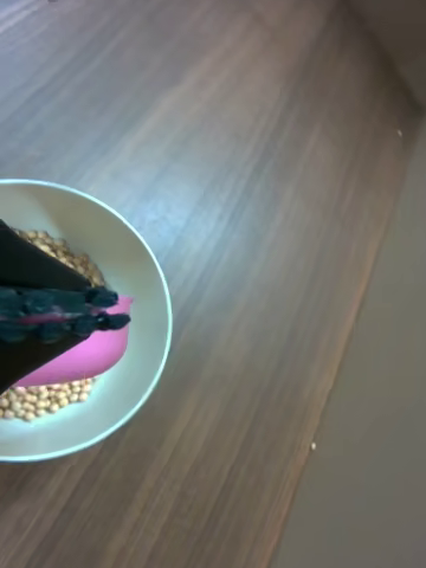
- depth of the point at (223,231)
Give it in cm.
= 44.7
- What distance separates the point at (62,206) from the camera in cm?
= 26.4
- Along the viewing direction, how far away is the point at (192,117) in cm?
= 45.9
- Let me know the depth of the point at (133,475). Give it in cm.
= 33.2
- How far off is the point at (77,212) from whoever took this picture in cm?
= 26.8
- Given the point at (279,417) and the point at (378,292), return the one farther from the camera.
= point at (378,292)
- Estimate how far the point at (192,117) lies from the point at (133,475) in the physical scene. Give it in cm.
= 38.9
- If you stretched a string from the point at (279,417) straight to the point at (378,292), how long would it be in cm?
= 23.9
